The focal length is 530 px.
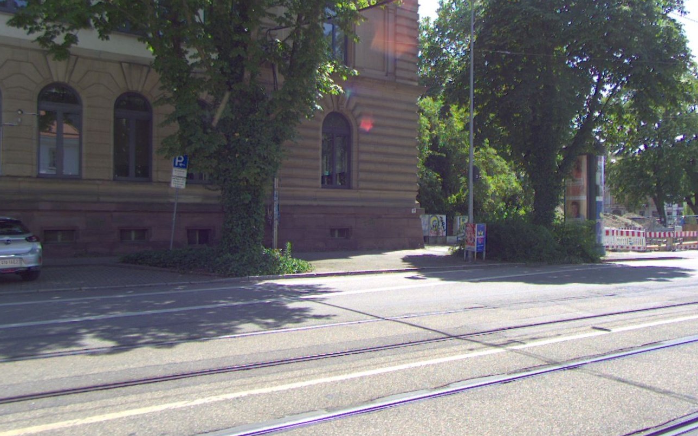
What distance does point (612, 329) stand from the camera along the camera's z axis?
24.0 feet

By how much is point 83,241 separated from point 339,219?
9464mm

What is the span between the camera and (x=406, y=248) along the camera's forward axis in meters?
22.8

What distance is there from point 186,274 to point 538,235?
12.3m

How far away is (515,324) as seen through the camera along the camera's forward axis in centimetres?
777

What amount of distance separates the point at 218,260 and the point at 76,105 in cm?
833

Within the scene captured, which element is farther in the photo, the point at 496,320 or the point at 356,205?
the point at 356,205

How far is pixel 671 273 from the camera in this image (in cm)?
1477

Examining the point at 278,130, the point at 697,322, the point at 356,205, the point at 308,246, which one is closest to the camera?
the point at 697,322

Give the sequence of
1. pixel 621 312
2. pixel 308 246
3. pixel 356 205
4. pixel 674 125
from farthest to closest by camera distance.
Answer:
pixel 674 125 → pixel 356 205 → pixel 308 246 → pixel 621 312

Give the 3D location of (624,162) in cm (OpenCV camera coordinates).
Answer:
(3486, -675, 6830)

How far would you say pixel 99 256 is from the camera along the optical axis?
56.1 feet

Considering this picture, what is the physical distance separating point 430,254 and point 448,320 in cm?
1257

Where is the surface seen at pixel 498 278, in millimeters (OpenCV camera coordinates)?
(3719, 1452, 13363)

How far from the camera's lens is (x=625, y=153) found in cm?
6957

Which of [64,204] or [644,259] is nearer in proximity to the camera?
[64,204]

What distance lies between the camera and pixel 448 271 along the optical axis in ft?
50.4

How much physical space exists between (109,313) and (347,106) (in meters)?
15.2

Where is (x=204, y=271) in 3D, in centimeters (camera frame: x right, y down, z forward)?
(-364, 130, 1338)

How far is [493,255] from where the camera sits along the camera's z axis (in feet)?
63.1

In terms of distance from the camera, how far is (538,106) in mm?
19952

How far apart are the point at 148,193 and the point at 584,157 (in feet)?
55.6
